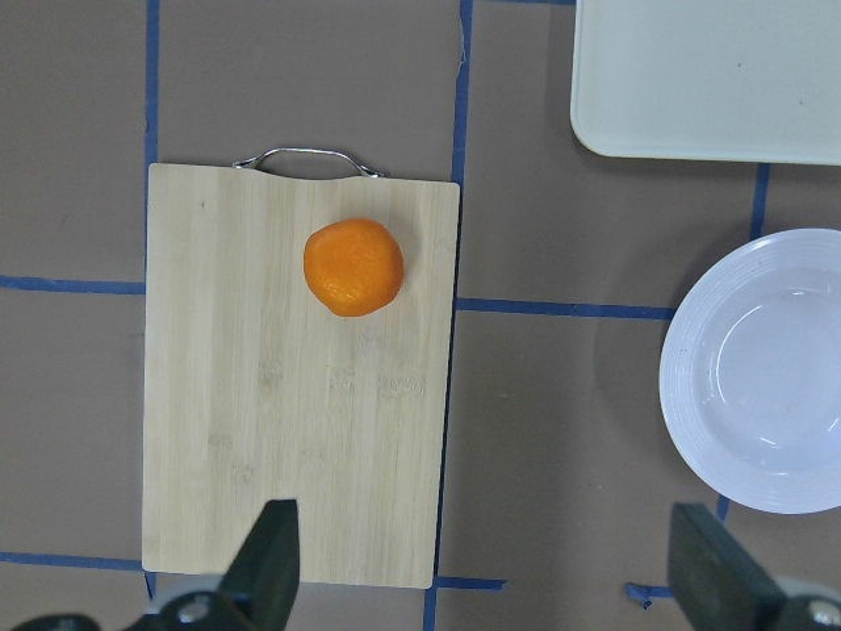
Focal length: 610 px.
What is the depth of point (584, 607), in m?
0.523
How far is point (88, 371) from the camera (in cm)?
50.0
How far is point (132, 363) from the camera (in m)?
0.499
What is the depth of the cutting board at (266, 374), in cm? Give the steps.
Actual size ≈ 24.3 cm
Edge pixels: (145, 367), (446, 385)
Size in the image = √((446 − 145)² + (385 − 367)²) = 302 px
Depth = focal length × actual size ÷ size in the image = 610 × 24.3 ÷ 302 = 49.1 cm
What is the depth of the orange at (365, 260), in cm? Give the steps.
Actual size ≈ 7.1 cm
Edge pixels: (310, 288), (397, 245)
Size in the image = √((397 − 310)² + (288 − 245)²) = 97 px
Depth = focal length × actual size ÷ size in the image = 610 × 7.1 ÷ 97 = 44.6 cm
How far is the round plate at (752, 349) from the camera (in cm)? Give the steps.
Actual size ≈ 20.9 cm
Edge pixels: (750, 243), (750, 505)
Size in the image = 505 − 243 = 262 px
Depth = focal length × actual size ÷ size in the image = 610 × 20.9 ÷ 262 = 48.7 cm
